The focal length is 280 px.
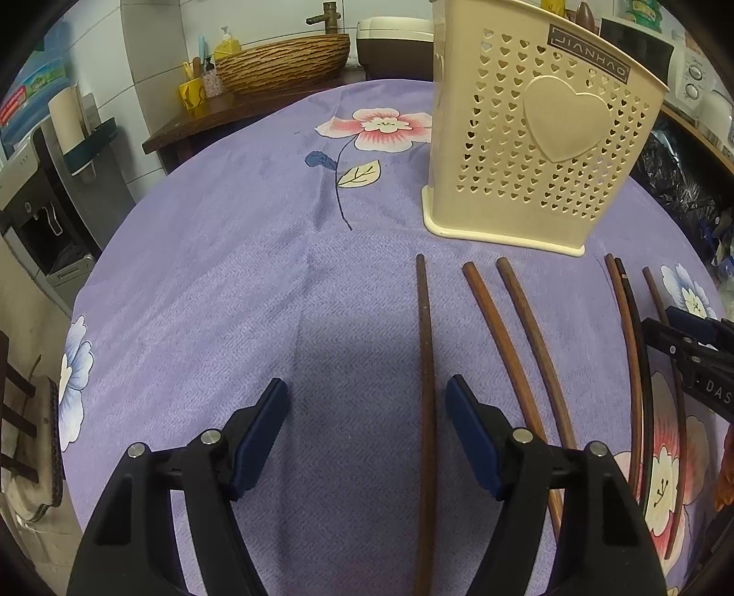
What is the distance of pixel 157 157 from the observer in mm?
560

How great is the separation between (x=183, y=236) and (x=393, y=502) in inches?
8.95

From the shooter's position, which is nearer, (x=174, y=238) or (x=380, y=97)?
(x=174, y=238)

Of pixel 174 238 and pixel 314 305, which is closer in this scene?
pixel 314 305

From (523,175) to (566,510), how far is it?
161 mm

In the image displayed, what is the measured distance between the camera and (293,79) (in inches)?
19.51

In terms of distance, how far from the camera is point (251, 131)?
0.305 meters

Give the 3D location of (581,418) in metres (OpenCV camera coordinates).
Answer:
(0.111, 0.058, 0.106)

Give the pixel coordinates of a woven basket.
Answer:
(285, 62)

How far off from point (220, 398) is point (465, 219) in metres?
0.173

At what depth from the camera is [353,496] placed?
0.313 feet

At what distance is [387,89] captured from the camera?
1.183ft

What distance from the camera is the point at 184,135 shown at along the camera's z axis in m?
0.495

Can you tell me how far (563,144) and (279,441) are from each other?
0.668ft

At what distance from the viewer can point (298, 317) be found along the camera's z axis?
142 millimetres

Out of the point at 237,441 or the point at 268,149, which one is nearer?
the point at 237,441

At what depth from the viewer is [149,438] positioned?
0.102 metres

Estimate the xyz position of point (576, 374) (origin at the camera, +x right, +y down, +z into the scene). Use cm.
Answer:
(11.4, 3.6, 12.0)

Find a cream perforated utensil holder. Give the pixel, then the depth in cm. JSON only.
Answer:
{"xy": [532, 137], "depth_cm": 10.8}
